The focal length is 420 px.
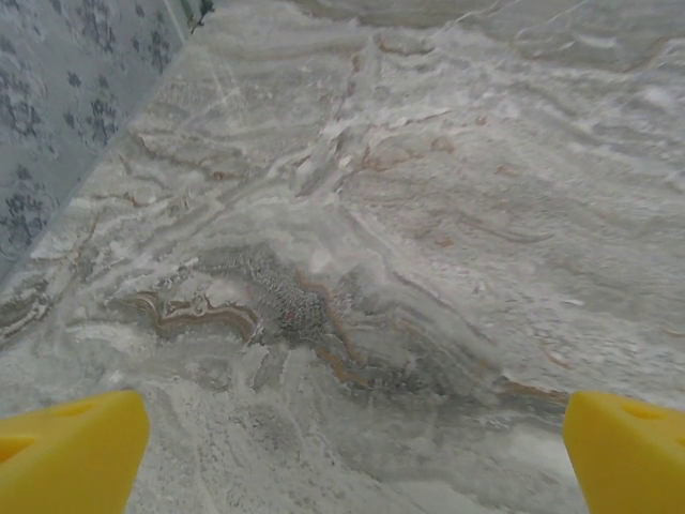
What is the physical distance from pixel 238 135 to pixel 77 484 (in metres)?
0.257

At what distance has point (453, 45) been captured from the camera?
0.324 meters

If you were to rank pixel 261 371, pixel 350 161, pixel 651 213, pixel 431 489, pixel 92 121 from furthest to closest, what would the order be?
pixel 92 121 → pixel 350 161 → pixel 651 213 → pixel 261 371 → pixel 431 489

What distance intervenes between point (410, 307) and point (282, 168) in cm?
12.8

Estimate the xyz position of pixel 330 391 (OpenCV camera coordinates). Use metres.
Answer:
(-0.008, 0.059, 0.185)

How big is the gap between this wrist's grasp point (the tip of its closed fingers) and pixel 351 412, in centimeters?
9.1

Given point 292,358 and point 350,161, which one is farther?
point 350,161

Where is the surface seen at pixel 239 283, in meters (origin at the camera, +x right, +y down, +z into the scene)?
(-0.058, 0.014, 0.224)

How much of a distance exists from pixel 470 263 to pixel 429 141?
3.71 inches

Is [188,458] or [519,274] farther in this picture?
[519,274]

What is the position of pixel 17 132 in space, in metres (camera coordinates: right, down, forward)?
(-0.243, -0.092, 0.306)

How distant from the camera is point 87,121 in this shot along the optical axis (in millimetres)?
365

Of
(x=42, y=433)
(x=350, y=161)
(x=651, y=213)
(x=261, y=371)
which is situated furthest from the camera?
(x=350, y=161)

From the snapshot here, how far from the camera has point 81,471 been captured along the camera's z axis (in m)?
0.074

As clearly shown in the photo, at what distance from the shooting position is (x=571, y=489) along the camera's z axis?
0.153 metres

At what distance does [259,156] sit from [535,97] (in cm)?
18.8

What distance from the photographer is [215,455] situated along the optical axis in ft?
0.577

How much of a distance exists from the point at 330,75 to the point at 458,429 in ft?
0.872

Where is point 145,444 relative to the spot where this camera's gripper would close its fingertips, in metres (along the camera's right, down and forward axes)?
(-0.047, 0.007, 0.001)

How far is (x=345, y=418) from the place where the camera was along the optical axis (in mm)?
178

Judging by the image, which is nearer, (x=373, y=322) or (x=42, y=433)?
(x=42, y=433)

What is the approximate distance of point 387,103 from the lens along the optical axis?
29.4cm

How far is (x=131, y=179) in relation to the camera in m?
0.284

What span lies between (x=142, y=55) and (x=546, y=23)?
14.86 inches

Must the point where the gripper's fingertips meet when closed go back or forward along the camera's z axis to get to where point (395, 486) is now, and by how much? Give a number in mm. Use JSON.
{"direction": "forward", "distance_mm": 68}

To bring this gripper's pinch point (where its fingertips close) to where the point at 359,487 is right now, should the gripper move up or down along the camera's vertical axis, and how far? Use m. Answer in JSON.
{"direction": "down", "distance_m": 0.054}

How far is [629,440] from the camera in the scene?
0.237ft
